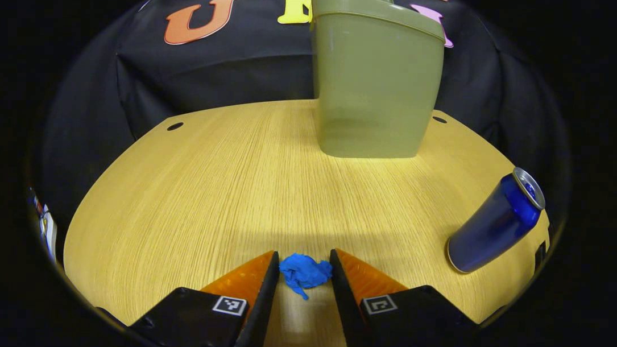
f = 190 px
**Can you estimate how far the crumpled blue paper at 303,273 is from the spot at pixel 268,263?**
~2.7 cm

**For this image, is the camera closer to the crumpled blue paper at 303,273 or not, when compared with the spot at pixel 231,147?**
yes

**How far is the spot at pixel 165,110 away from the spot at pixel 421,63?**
~78.7 cm

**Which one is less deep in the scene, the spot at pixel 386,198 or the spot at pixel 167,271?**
the spot at pixel 167,271

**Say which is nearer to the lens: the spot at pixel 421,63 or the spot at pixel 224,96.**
the spot at pixel 421,63

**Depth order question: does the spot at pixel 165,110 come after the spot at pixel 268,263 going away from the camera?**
yes

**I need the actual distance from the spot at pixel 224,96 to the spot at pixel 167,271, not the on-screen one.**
~61.3 cm

